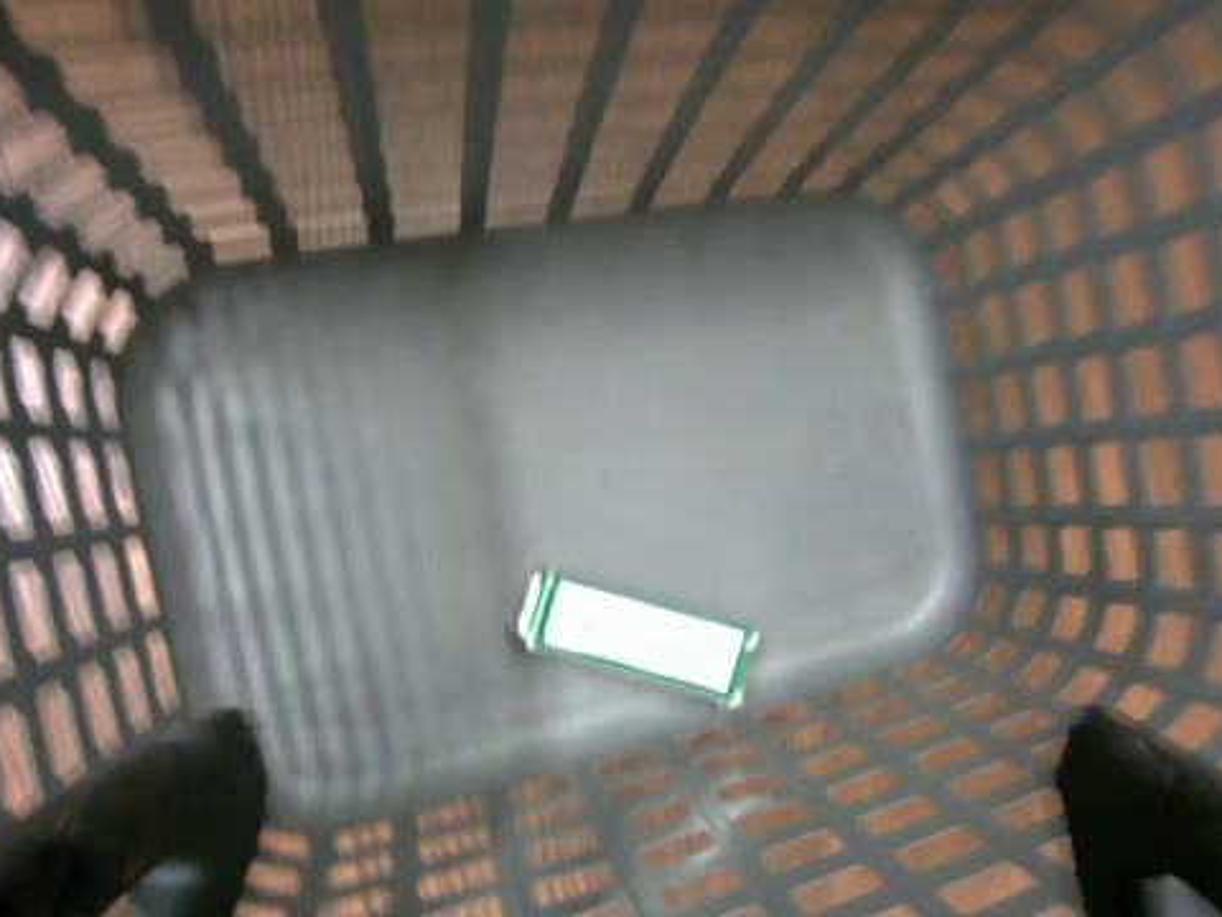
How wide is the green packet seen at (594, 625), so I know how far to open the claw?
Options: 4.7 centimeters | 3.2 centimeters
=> 3.2 centimeters
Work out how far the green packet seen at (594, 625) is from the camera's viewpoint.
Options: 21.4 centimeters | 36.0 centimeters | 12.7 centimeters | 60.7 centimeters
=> 36.0 centimeters
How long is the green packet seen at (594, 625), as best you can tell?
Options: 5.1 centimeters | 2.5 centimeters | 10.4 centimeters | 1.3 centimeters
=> 10.4 centimeters
